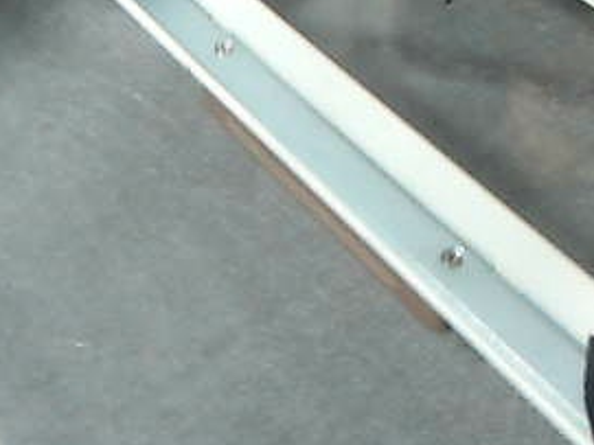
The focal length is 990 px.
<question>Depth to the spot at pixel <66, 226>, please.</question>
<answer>408 millimetres</answer>
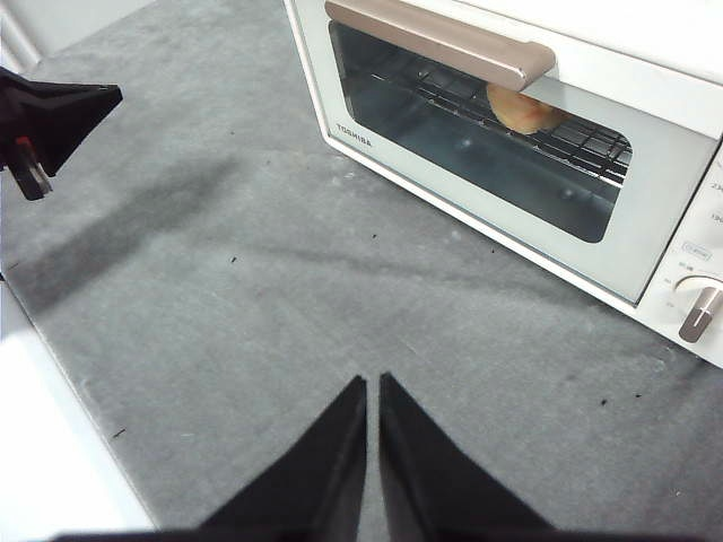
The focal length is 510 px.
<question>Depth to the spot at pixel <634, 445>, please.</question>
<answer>313 millimetres</answer>
